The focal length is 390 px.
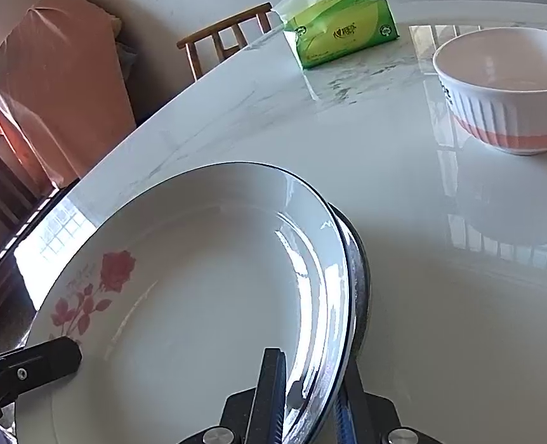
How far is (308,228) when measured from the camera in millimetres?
151

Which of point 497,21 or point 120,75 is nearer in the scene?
point 497,21

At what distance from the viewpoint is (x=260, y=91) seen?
480 mm

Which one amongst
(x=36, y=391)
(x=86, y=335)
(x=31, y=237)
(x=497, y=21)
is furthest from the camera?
(x=31, y=237)

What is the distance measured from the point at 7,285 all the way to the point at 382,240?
7.715ft

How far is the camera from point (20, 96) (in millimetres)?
1741

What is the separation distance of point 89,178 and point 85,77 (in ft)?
5.525

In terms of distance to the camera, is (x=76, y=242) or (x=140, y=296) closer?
(x=140, y=296)

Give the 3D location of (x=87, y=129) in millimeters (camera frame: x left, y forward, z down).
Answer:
(1019, 1936, -523)

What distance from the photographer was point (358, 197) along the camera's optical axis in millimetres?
254

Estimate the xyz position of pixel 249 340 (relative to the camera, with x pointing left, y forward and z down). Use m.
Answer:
(0.010, 0.149, 0.047)

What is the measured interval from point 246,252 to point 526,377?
136 mm

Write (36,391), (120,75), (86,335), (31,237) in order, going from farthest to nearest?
(120,75) → (31,237) → (86,335) → (36,391)

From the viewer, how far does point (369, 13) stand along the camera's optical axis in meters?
0.423

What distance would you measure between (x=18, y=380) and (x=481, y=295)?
0.219m

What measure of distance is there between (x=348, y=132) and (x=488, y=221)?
0.513 ft

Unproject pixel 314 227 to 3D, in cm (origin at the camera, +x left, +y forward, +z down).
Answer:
(-1.5, 14.7, 0.2)

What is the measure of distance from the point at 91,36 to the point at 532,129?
88.82 inches

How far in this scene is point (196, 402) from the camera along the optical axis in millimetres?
143

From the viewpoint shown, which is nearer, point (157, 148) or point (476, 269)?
point (476, 269)

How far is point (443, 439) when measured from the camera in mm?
128

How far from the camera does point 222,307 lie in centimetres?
16.6

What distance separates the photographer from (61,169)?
199.9 cm
